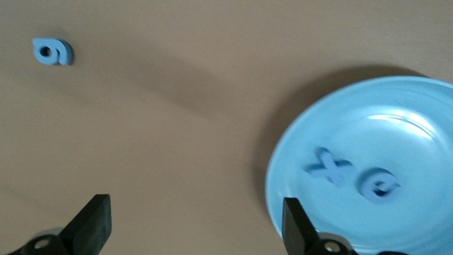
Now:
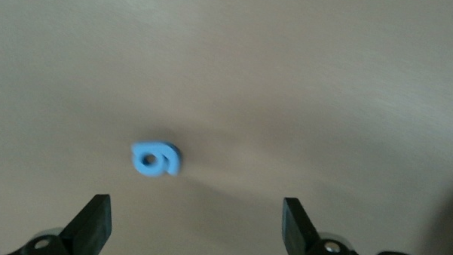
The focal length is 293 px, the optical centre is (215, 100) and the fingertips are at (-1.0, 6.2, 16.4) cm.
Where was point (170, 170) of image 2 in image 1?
[62, 62]
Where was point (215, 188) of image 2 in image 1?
[98, 80]
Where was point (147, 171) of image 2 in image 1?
[43, 60]
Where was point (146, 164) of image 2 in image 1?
[43, 55]
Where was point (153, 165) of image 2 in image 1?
[48, 56]
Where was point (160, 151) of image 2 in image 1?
[56, 46]
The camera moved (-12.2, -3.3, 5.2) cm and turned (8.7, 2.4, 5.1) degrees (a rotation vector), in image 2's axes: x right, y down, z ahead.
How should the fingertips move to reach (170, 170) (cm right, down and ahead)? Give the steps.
Match in image 1: (62, 62)
Lens distortion: small
With the camera's turn undone = (62, 62) rotated by (-8.7, -2.4, -5.1) degrees = (46, 121)
Parallax in x = 46 - 170 = -124 px
Pixels from centre = 46 - 215 = -169 px
Depth = (focal length * move right - pixels from centre * move ahead) / parallax = (293 * (-12.2) - (-169) * 5.2) / (-124) = (-3574.6 - (-878.8)) / (-124) = -2695.8 / (-124) = 21.7 cm
Right of the camera = (x - centre x) * depth / focal length = (170 - 215) * 21.7 / 293 = -3.3 cm
Down from the camera = (y - centre y) * depth / focal length = (170 - 100) * 21.7 / 293 = 5.2 cm
From the fingertips = (right, down, depth) - fingertips = (-3.3, 5.2, 21.7) - (-1.0, 6.2, 16.4) = (-2.3, -1.0, 5.3) cm
Between the fingers? no
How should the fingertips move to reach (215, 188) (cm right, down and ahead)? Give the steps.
Match in image 1: (98, 80)
Lens distortion: small
With the camera's turn undone = (98, 80) rotated by (-8.7, -2.4, -5.1) degrees = (84, 136)
Parallax in x = 84 - 215 = -131 px
Pixels from centre = 84 - 215 = -131 px
Depth = (focal length * move right - pixels from centre * move ahead) / parallax = (293 * (-12.2) - (-131) * 5.2) / (-131) = (-3574.6 - (-681.2)) / (-131) = -2893.4 / (-131) = 22.1 cm
Right of the camera = (x - centre x) * depth / focal length = (215 - 215) * 22.1 / 293 = 0.0 cm
Down from the camera = (y - centre y) * depth / focal length = (188 - 100) * 22.1 / 293 = 6.6 cm
From the fingertips = (right, down, depth) - fingertips = (0.0, 6.6, 22.1) - (-1.0, 6.2, 16.4) = (1.0, 0.4, 5.7) cm
Between the fingers? no
